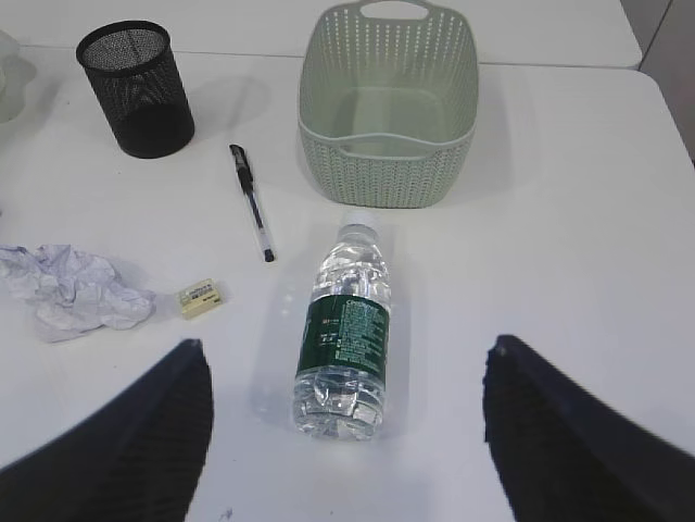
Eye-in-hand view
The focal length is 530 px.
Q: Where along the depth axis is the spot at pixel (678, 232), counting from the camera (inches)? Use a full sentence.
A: The camera sees the spot at pixel (678, 232) at a depth of 18.6in.
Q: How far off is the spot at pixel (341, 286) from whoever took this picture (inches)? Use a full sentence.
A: The spot at pixel (341, 286) appears at a camera distance of 14.9in.
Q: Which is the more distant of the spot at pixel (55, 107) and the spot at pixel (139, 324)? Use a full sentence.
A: Depth comparison of the spot at pixel (55, 107) and the spot at pixel (139, 324): the farther is the spot at pixel (55, 107).
